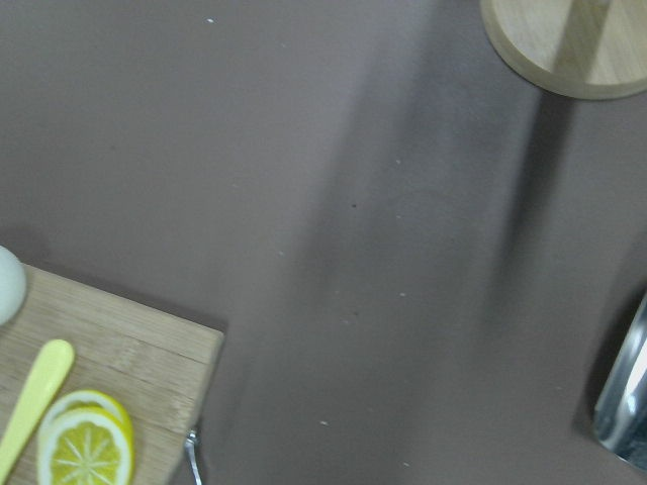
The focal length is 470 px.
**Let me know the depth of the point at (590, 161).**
31 centimetres

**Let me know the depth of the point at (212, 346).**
30 centimetres

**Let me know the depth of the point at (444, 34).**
34 centimetres

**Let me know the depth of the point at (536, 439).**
28 centimetres

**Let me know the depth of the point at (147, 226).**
33 centimetres

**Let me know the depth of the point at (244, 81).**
35 centimetres

